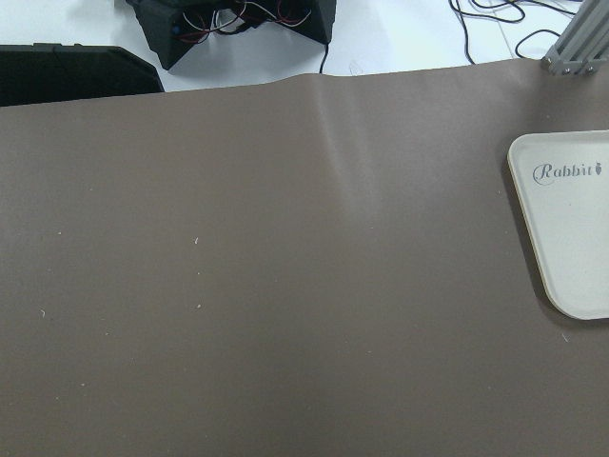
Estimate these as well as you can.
1. distance from camera to the spot at pixel (512, 143)?
About 20.6 inches
2. depth check: the spot at pixel (554, 396) beyond the spot at pixel (71, 199)? Write 1 for yes and 0 for no.
0
3. If I'm looking through this camera, how far away is the spot at pixel (172, 355)?
About 16.9 inches
4. is the camera less than 9.6 inches away from the spot at pixel (363, 222)
Write 1 for yes and 0 for no.
0
5. I want to know how far the spot at pixel (102, 299) is from the camera.
About 17.7 inches
